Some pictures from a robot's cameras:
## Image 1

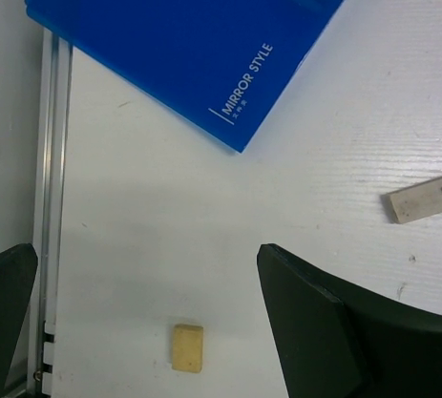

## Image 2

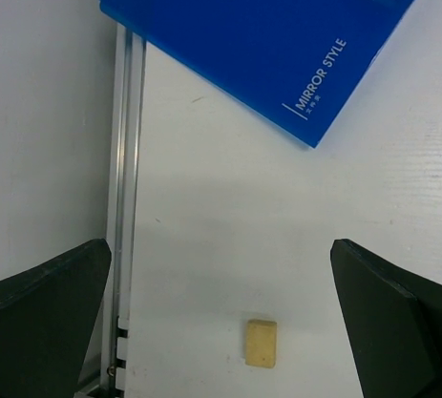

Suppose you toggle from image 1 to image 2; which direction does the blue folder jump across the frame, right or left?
Right
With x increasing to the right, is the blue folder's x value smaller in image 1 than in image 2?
Yes
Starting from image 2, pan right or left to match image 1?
Right
